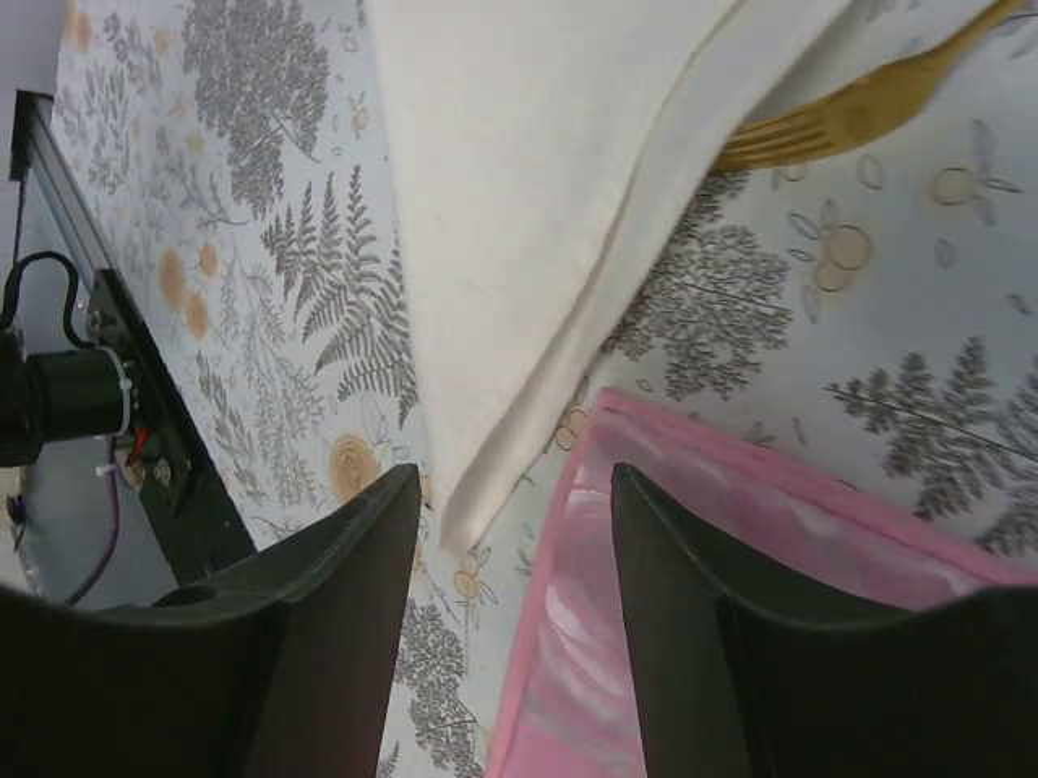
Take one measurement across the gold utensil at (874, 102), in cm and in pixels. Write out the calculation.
Real size ~ 1.4 cm
Opposite edges: (863, 78), (889, 132)
Apparent size = sqrt((889 - 863)**2 + (132 - 78)**2) = 60 px
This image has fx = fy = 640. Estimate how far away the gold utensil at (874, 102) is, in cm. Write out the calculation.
Distance from the camera = focal length * real size / apparent size = 640 * 1.4 / 60 = 14.9 cm
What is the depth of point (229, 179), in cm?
34.7
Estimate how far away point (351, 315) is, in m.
0.29
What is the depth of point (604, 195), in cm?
19.7
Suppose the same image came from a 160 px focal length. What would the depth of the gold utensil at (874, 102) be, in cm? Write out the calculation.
Distance from the camera = focal length * real size / apparent size = 160 * 1.4 / 60 = 3.7 cm
